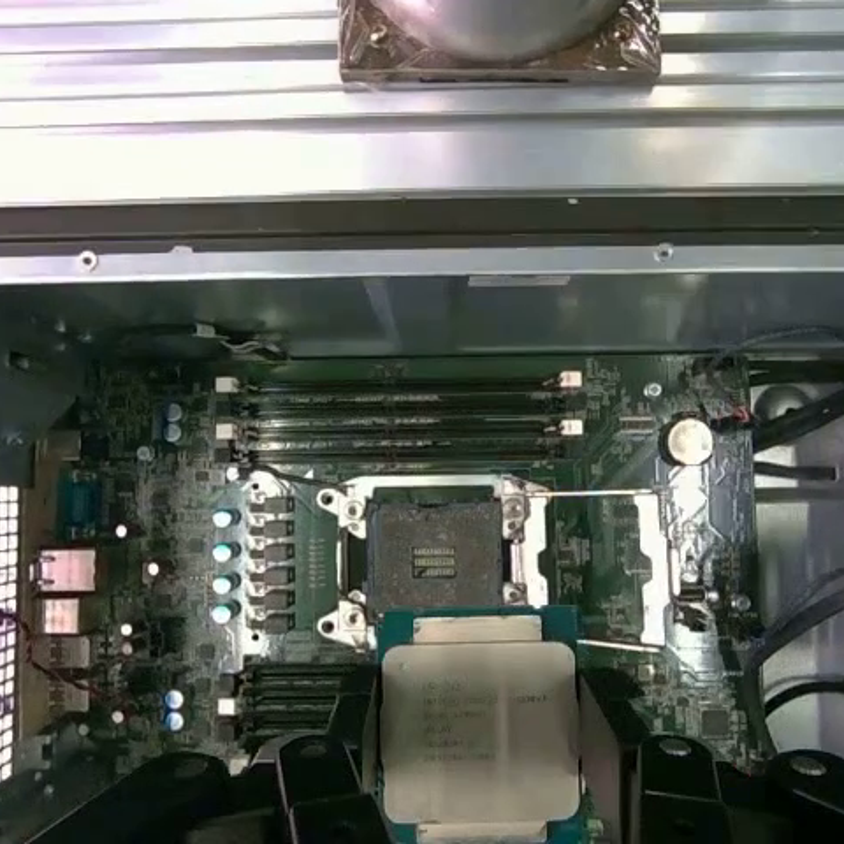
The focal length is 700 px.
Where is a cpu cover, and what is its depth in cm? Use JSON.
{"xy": [392, 39], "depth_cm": 33.9}
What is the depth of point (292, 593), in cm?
30.6
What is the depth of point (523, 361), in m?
0.312
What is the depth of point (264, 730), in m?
0.298
